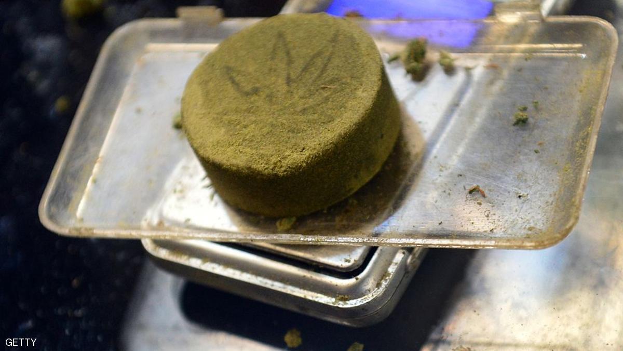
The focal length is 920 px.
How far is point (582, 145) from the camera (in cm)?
20.5
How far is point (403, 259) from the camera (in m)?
0.206
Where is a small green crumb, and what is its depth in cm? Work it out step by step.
Location: (413, 58)
Edges: (413, 79), (414, 39)
Size in pixels = sqrt((414 - 413)^2 + (79 - 39)^2) = 40 px
Actual size ≈ 1.0 cm
Depth = focal length * actual size / size in pixels = 920 * 1.0 / 40 = 23.0 cm
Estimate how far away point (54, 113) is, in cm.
28.4
